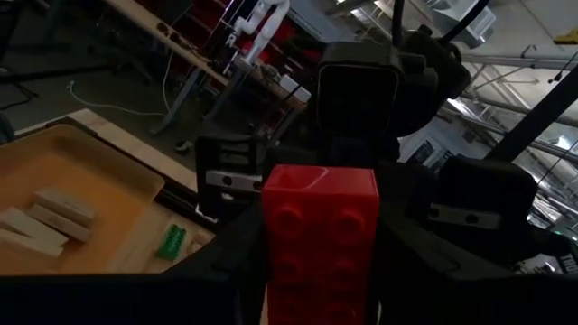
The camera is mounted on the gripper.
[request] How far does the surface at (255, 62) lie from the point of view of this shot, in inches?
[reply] about 97.0 inches
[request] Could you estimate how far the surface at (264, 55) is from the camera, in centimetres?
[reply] about 262.2 centimetres
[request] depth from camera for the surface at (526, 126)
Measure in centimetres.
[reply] about 57.3 centimetres
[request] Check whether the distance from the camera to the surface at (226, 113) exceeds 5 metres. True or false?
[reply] false
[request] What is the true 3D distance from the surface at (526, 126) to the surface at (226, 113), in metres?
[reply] about 2.769 metres
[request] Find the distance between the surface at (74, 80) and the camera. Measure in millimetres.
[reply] about 2413 millimetres
